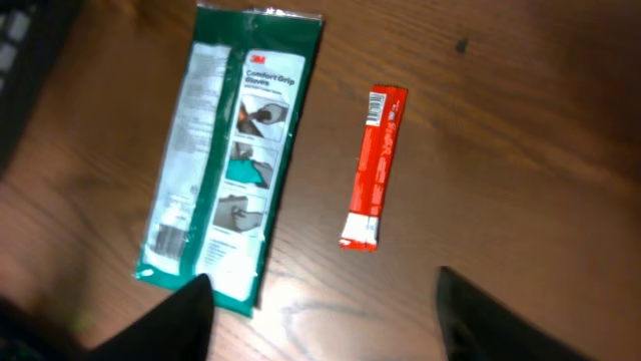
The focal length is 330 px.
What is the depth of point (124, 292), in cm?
35.8
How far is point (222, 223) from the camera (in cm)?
32.0
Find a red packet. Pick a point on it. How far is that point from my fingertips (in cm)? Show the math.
Where the fingertips would meet: at (316, 298), depth ≈ 9.5 cm
Red packet: at (359, 237), depth ≈ 30.8 cm
Forward = object depth − fingertip depth = 30.8 − 9.5 = 21.3 cm
Right of the fingertips ≈ 3.9 cm
Down from the fingertips ≈ 2.0 cm
Straight-line distance = √(forward² + right² + down²) = √(21.3² + 3.9² + 2.0²) = 21.7 cm
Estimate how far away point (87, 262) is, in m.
0.37
